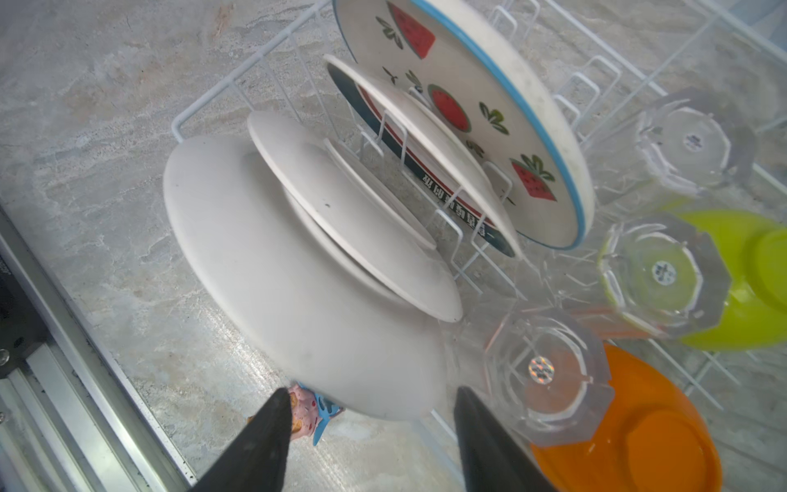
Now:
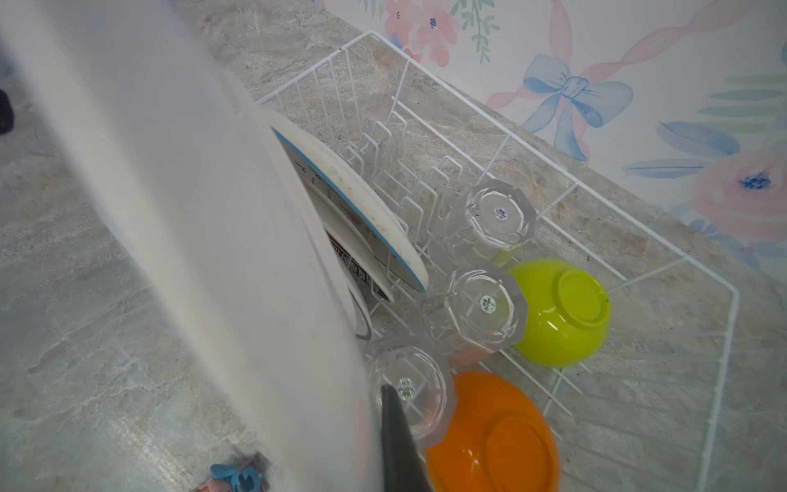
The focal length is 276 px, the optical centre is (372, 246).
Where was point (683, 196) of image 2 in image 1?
out of view
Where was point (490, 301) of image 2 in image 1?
[666, 270]
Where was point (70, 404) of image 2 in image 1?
[176, 294]
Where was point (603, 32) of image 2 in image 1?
out of view
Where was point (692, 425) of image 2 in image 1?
out of view
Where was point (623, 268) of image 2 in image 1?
out of view
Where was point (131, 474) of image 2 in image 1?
[228, 365]
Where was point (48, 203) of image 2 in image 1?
[145, 97]
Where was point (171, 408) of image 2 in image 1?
hidden
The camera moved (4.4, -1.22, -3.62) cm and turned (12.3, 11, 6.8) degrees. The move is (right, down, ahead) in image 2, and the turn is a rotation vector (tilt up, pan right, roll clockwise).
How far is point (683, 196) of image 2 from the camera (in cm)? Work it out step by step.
Same point in image 1: out of view, so can't triangulate
Depth by eye ≈ 41.7 cm
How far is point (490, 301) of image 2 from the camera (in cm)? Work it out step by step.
Same point in image 1: (666, 270)
Lens distortion: small
With the camera's turn undone = (666, 270) rotated by (-12.3, -11, -6.8) degrees = (581, 295)
Disparity in x = 581 - 490 = 91 px
Pixels from centre = 581 - 372 = 209 px
Depth = (focal length * move right - pixels from centre * move ahead) / disparity = (276 * 4.4 - 209 * (-3.62)) / 91 = (1214.4 - (-756.58)) / 91 = 1970.98 / 91 = 21.7 cm
